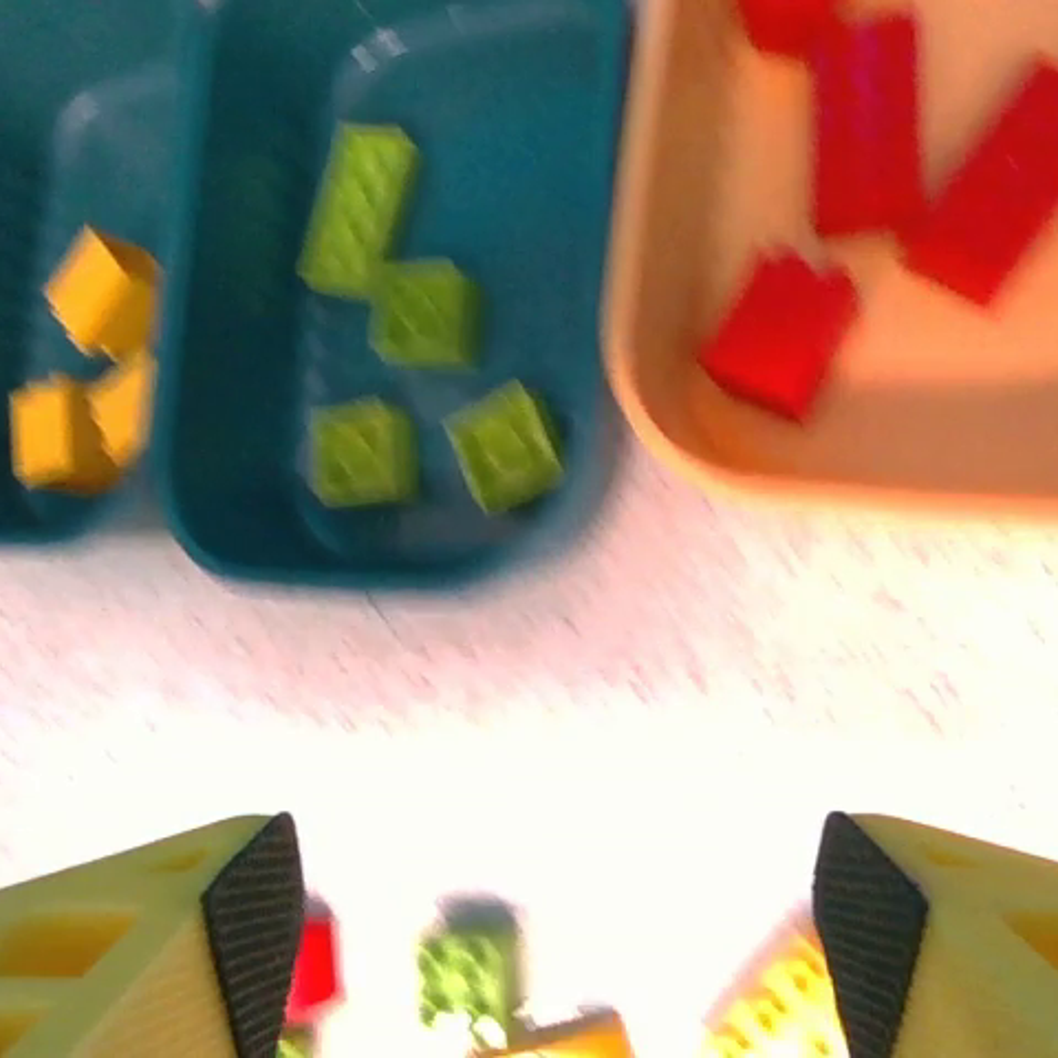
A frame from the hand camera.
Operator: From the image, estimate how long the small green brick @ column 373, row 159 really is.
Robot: My estimate is 6.9 cm.
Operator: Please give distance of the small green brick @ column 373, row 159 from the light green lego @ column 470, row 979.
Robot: Close to 30.4 cm.
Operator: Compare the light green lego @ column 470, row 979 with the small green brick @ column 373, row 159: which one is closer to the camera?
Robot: The light green lego, I think.
